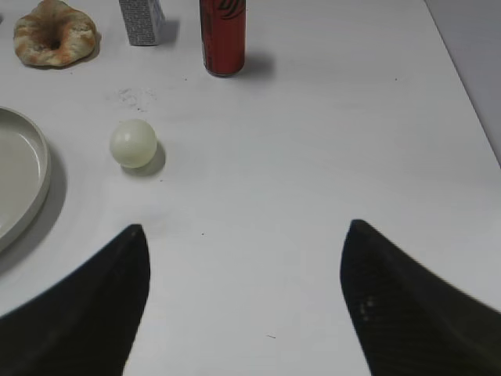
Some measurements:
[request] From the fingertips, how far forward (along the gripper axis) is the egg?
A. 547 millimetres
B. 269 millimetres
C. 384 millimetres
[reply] B. 269 millimetres
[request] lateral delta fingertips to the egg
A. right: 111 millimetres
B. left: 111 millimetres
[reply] B. left: 111 millimetres
